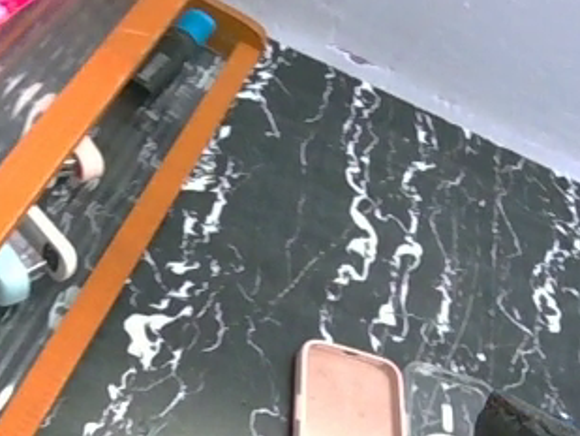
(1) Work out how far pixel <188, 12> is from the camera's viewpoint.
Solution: About 26.2 inches
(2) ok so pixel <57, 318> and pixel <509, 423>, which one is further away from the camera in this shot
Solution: Pixel <57, 318>
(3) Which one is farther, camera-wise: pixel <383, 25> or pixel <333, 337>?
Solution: Pixel <383, 25>
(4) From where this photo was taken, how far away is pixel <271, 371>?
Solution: About 20.6 inches
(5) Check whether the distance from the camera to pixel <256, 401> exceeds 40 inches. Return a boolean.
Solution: False
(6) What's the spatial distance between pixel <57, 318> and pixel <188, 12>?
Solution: About 12.0 inches
